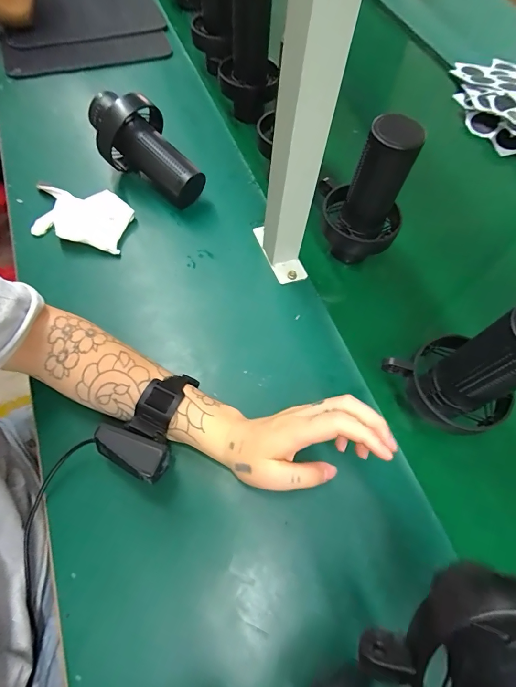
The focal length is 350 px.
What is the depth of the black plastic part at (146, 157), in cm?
49.1
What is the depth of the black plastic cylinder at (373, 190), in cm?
42.2
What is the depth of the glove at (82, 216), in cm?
47.3
